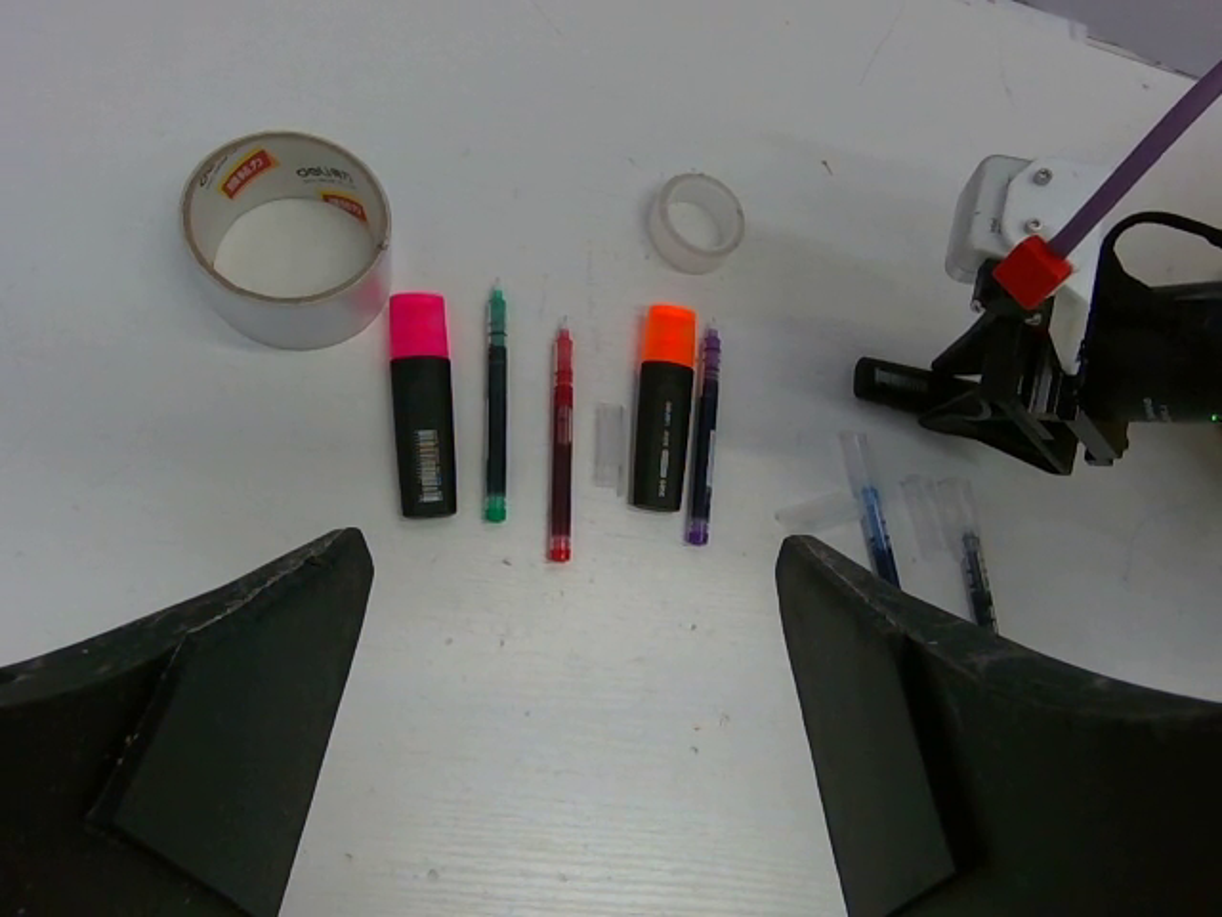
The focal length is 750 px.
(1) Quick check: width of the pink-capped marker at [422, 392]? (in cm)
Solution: 2.6 cm
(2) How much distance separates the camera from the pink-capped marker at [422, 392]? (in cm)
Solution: 33.8 cm
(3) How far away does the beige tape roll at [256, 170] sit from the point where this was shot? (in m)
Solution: 0.336 m
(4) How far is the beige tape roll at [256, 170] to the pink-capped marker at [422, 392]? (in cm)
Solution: 12.5 cm
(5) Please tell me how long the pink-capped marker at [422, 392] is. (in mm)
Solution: 105 mm
